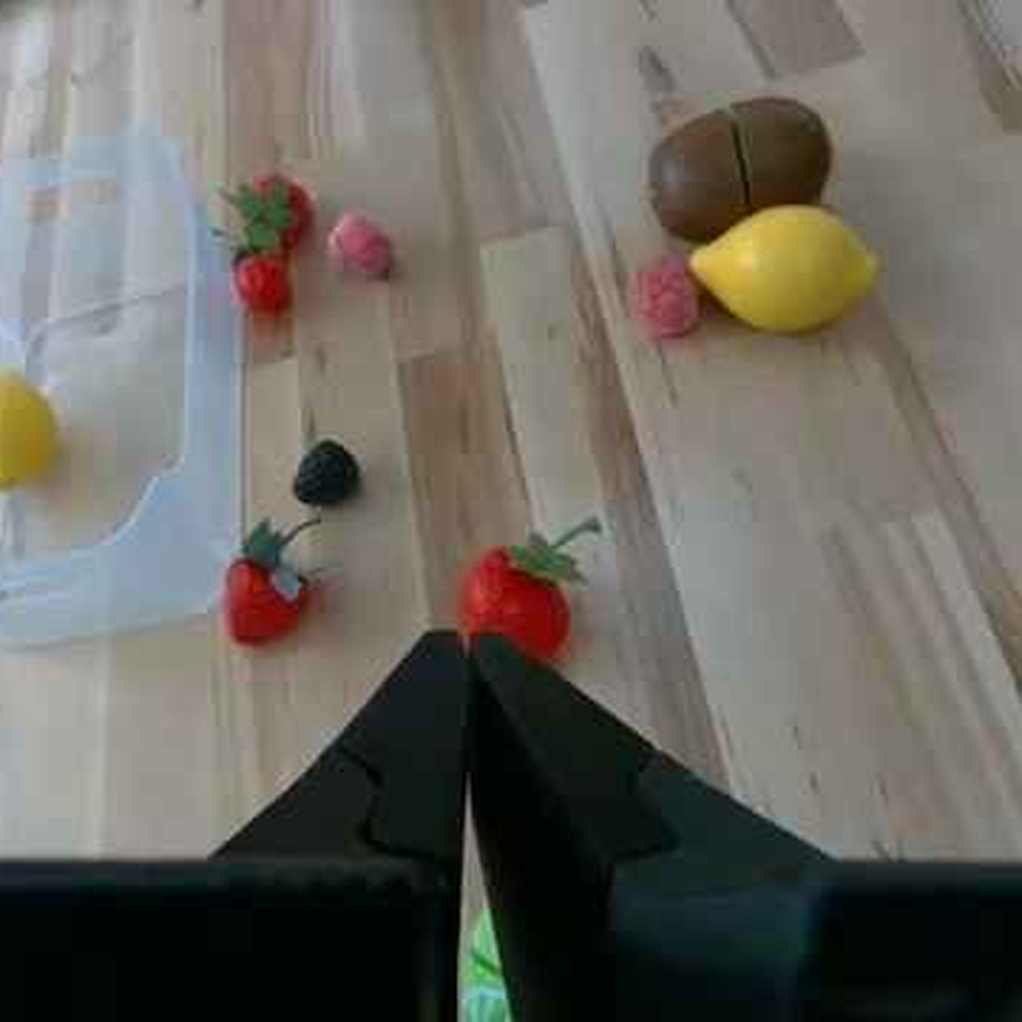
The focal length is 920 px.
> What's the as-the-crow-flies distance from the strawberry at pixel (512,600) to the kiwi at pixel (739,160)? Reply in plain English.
~18 cm
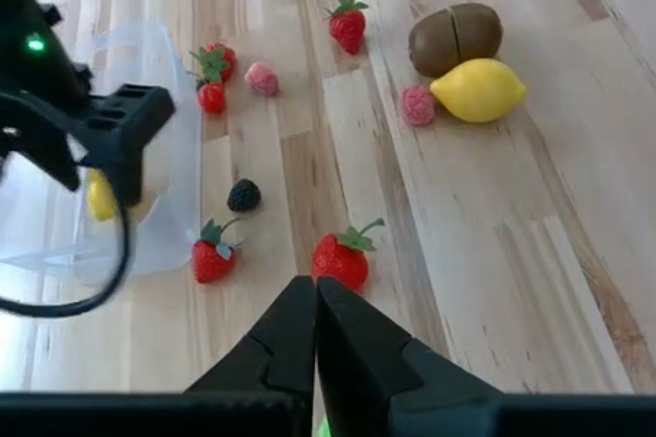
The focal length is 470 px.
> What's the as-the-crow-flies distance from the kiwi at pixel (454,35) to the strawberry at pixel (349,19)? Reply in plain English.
~9 cm
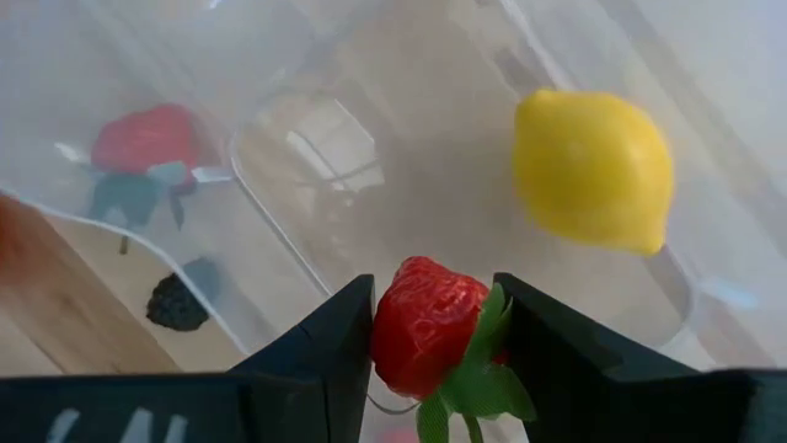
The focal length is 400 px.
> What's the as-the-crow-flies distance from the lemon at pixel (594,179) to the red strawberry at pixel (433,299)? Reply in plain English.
~6 cm
